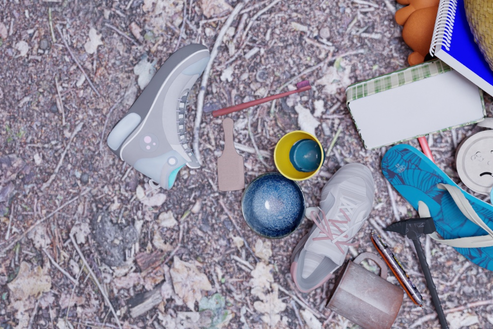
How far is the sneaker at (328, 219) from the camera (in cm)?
72.9
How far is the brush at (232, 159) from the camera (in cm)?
83.1
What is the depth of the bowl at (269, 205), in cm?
79.1
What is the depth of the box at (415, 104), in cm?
72.3
